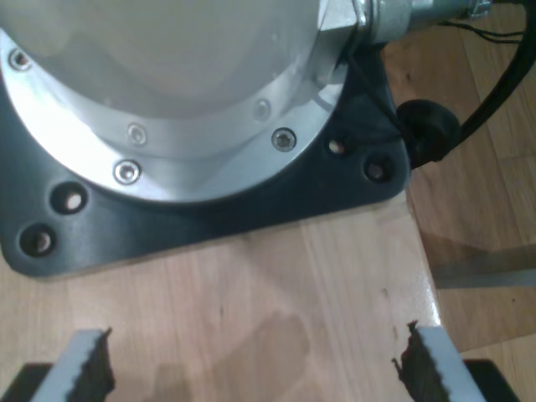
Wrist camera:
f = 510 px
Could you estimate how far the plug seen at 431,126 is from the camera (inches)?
The plug seen at 431,126 sits about 7.6 in away.
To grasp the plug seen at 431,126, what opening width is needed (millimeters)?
I'd put it at 20 mm.
